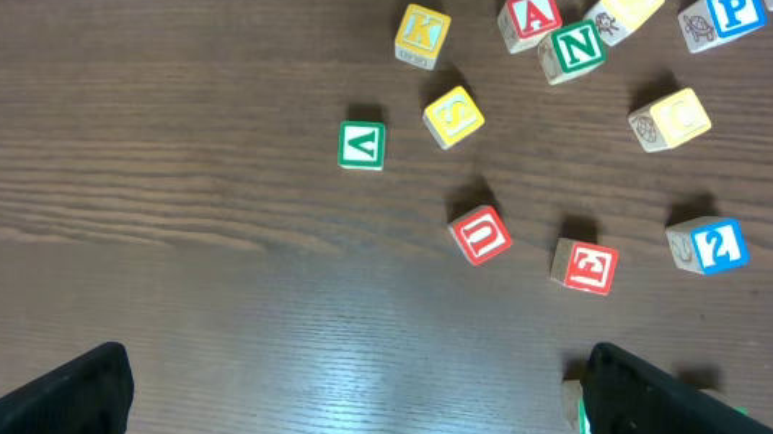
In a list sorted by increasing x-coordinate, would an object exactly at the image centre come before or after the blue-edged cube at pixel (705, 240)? Before.
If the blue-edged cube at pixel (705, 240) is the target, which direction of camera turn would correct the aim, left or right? Right.
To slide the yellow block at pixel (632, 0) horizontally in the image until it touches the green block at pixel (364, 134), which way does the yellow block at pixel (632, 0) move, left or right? Left.
